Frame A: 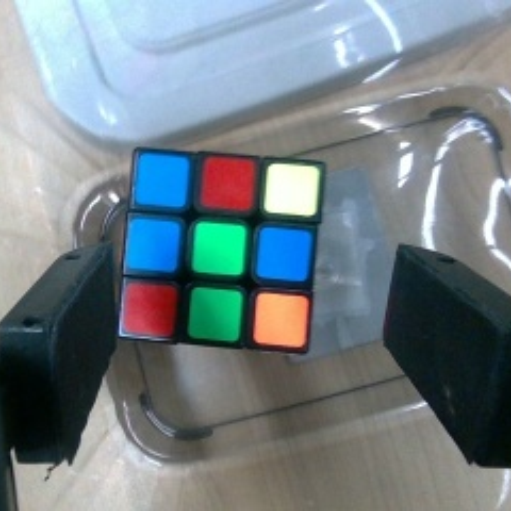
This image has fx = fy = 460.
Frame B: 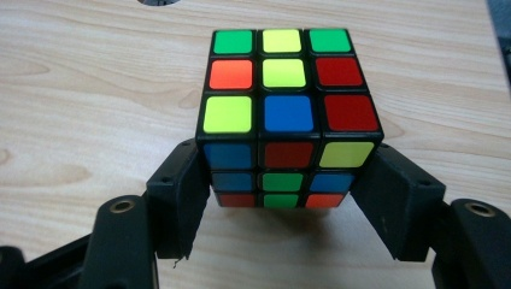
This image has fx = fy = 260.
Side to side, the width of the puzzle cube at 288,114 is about 49 millimetres.
